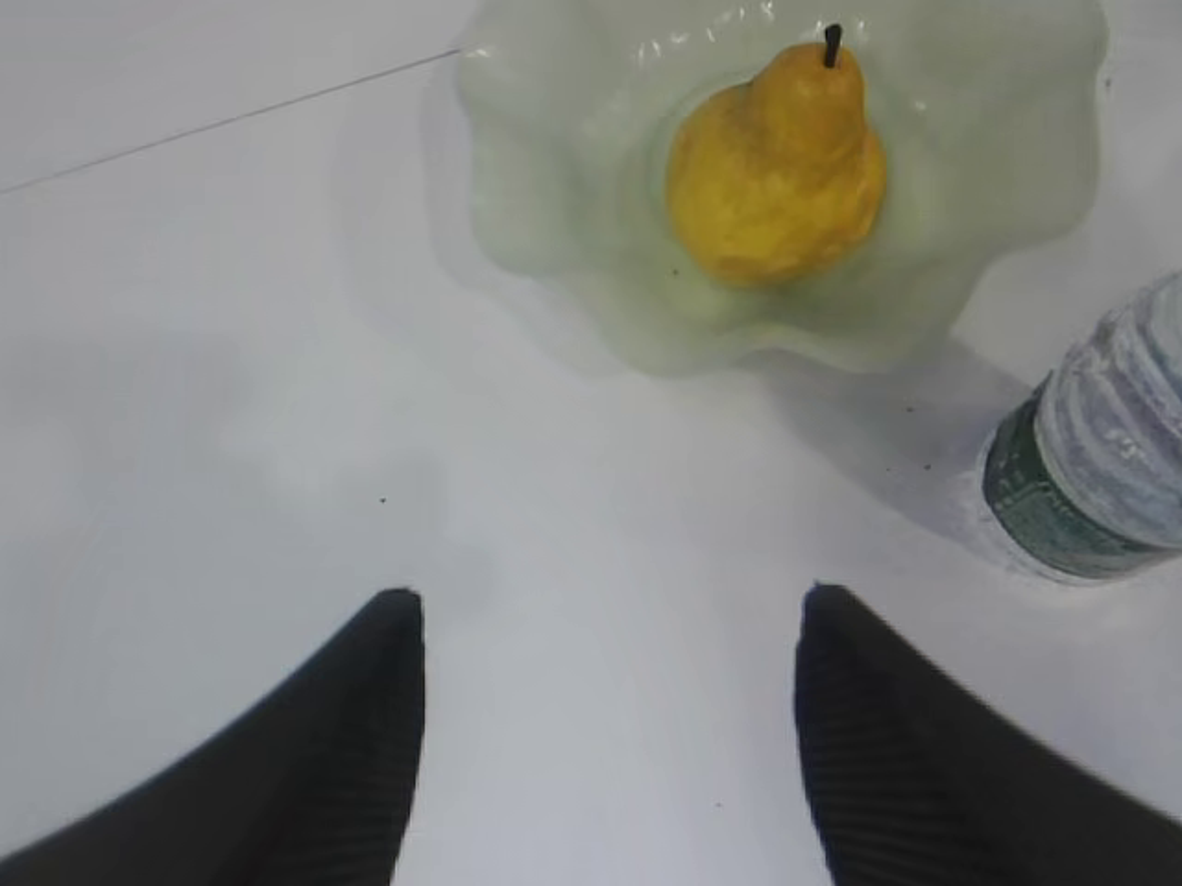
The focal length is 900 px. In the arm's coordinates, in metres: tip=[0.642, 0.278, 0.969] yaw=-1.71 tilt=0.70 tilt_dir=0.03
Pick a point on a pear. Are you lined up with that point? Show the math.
Pear: at (776, 167)
Spot straight below the gripper: (680, 693)
Offset right in the picture ≈ 0.036 m
Offset up in the picture ≈ 0.156 m
Picture right, in the arm's axes = (cos(yaw), sin(yaw)) = (cos(-1.71), sin(-1.71)) = (-0.139, -0.990)
Picture up, in the arm's axes = (-sin(yaw), cos(yaw)) = (0.990, -0.139)
Move = offset right · picture right + offset up · picture up = 0.036 · (-0.139, -0.990) + 0.156 · (0.990, -0.139) = (0.149, -0.057) m
New position = tip + move = (0.642, 0.278) + (0.149, -0.057) = (0.791, 0.221) m
Length of the move = √(0.149² + (-0.057)²) = 0.160 m
Lined up (within 0.02 m)? 0.160 ≥ 0.02, so no
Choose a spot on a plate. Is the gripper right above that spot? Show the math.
Plate: at (556, 185)
Spot straight below the gripper: (680, 693)
Offset right in the picture ≈ -0.043 m
Offset up in the picture ≈ 0.186 m
Picture right, in the arm's axes = (cos(yaw), sin(yaw)) = (cos(-1.71), sin(-1.71)) = (-0.139, -0.990)
Picture up, in the arm's axes = (-sin(yaw), cos(yaw)) = (0.990, -0.139)
Move = offset right · picture right + offset up · picture up = -0.043 · (-0.139, -0.990) + 0.186 · (0.990, -0.139) = (0.190, 0.017) m
New position = tip + move = (0.642, 0.278) + (0.190, 0.017) = (0.832, 0.295) m
Length of the move = √(0.190² + 0.017²) = 0.191 m
Lined up (within 0.02 m)? 0.191 ≥ 0.02, so no
